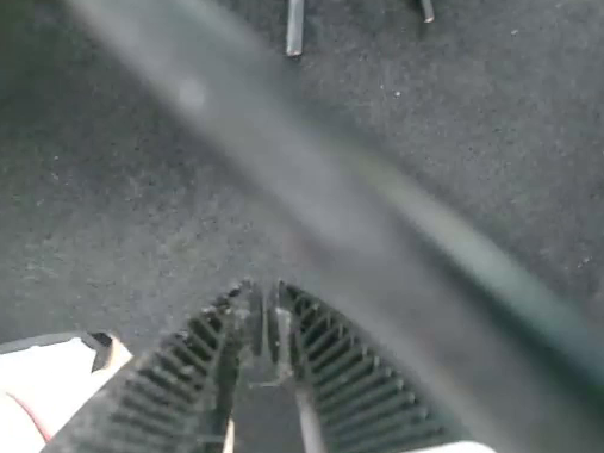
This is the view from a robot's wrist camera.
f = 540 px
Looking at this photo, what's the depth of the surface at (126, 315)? about 19.2 cm
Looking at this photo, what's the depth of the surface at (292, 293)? about 12.4 cm
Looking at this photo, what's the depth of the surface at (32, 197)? about 17.4 cm
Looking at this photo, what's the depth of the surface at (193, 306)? about 19.2 cm
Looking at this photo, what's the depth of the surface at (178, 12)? about 15.9 cm
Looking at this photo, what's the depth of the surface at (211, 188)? about 17.8 cm
